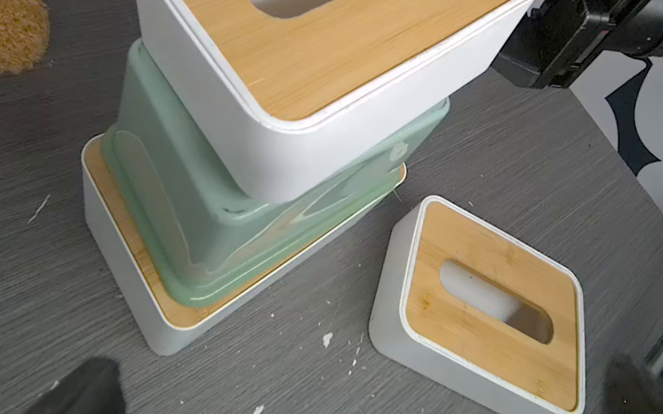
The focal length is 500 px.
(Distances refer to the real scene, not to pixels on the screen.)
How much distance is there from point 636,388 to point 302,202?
0.196 m

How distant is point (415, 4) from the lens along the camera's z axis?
0.225m

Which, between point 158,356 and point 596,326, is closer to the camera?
point 158,356

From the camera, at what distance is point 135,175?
29.2cm

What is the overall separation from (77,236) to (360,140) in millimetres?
264

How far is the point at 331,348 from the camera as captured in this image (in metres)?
0.438

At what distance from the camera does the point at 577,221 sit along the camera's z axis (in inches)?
24.20

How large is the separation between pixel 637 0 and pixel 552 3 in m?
0.044

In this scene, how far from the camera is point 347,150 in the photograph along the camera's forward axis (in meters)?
0.226

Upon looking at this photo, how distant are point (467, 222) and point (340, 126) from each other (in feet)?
0.966

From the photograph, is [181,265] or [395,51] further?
[181,265]

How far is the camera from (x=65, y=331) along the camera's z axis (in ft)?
1.206

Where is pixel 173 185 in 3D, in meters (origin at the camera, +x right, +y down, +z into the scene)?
(-0.078, -0.012, 0.254)

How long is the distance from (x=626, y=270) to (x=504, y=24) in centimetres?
47.7

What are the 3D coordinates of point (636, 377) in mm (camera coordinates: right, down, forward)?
(52, 26, 90)

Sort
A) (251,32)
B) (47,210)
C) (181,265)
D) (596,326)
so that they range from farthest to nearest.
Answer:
(596,326), (47,210), (181,265), (251,32)

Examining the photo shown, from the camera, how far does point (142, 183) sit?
28.8 centimetres

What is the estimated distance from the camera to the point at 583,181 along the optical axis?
0.646 meters

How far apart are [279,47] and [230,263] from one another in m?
0.123

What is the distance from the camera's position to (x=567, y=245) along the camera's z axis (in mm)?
591

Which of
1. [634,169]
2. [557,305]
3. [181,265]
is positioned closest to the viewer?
[181,265]

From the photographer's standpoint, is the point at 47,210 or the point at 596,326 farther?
the point at 596,326

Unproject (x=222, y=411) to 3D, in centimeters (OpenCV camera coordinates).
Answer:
(-7.6, 13.1, 38.9)
